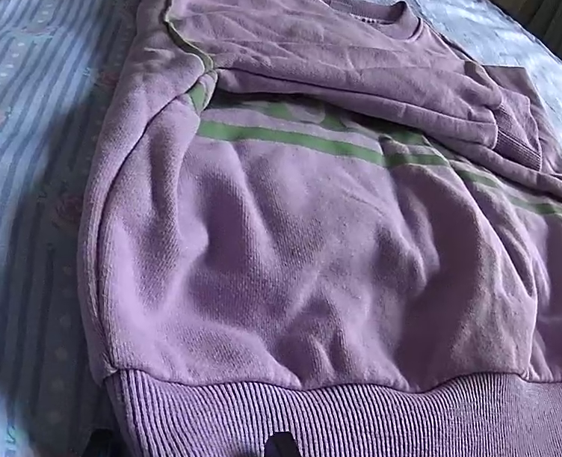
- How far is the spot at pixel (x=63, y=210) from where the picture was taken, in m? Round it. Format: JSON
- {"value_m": 0.14}
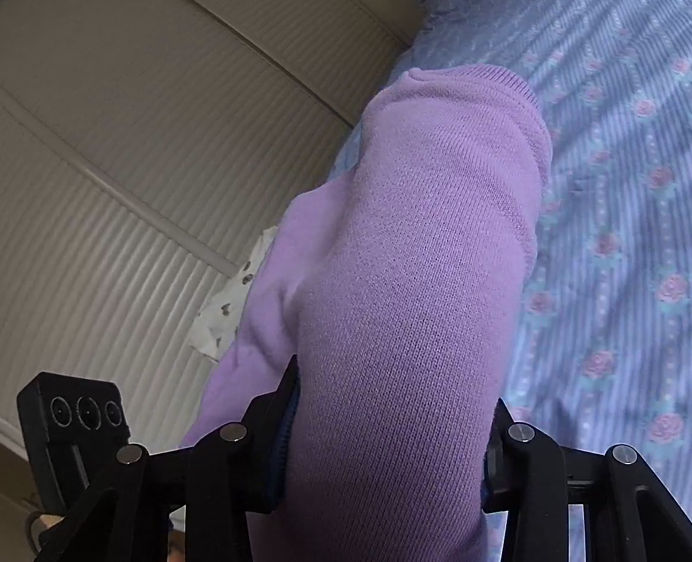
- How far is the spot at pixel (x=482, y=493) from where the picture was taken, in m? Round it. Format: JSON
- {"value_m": 0.07}
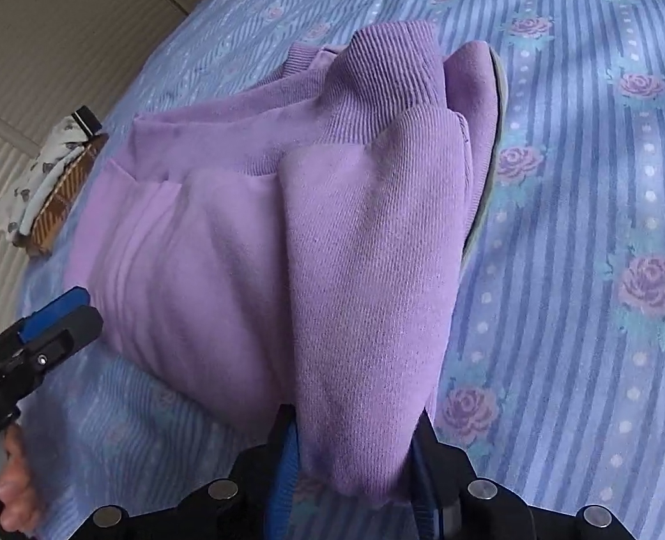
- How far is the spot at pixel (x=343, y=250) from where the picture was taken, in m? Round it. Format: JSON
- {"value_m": 0.11}
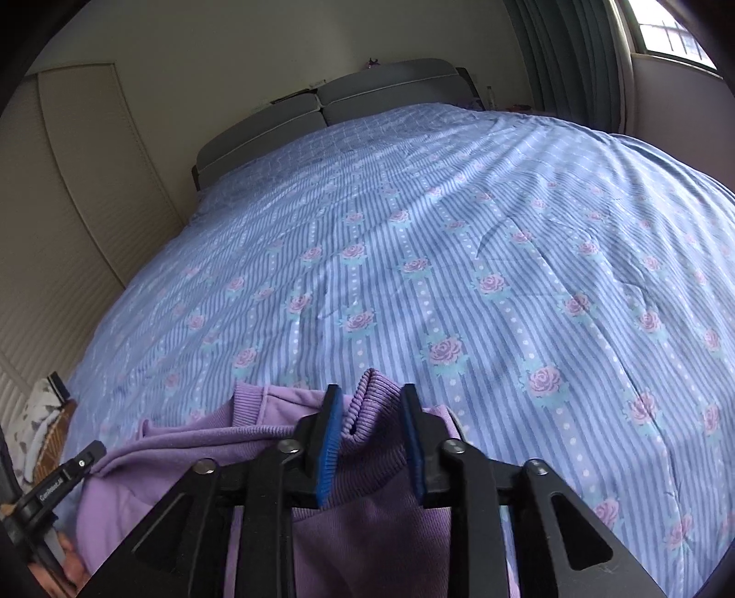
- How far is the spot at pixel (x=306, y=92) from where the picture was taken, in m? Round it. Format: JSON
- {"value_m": 1.32}
